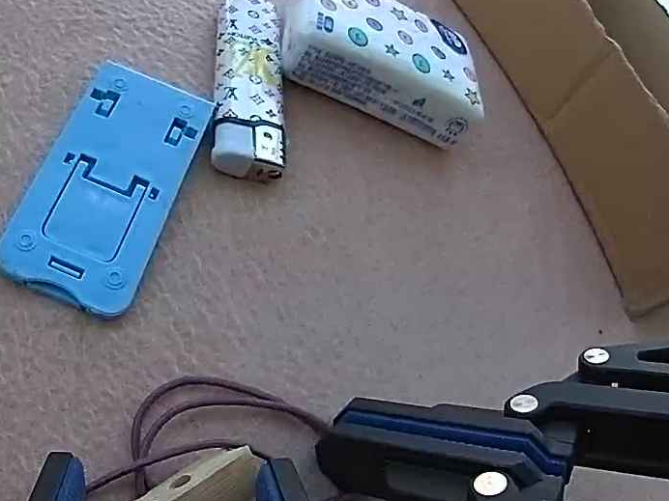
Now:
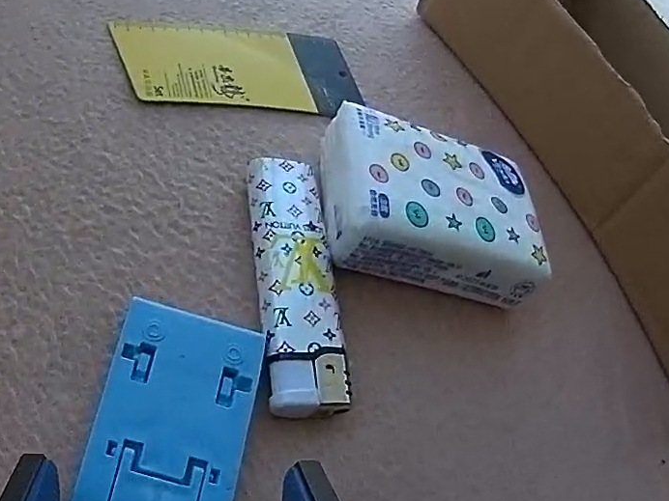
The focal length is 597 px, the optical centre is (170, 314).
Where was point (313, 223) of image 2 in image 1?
[270, 40]
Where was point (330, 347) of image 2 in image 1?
[269, 121]
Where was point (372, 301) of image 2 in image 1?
[316, 112]
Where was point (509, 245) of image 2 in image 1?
[442, 81]
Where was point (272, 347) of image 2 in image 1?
[219, 112]
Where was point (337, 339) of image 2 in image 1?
[277, 118]
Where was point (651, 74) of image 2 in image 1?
[626, 29]
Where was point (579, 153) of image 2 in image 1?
[532, 53]
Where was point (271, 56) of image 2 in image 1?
out of view
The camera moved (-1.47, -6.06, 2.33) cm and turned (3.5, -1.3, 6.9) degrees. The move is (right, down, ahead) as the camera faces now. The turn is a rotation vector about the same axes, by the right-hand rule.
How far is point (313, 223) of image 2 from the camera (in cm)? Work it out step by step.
In image 1: (270, 40)
Lens distortion: too large to triangulate
Estimated depth ≈ 17.3 cm
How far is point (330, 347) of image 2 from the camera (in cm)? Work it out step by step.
In image 1: (269, 121)
Lens distortion: too large to triangulate
Estimated depth ≈ 15.4 cm
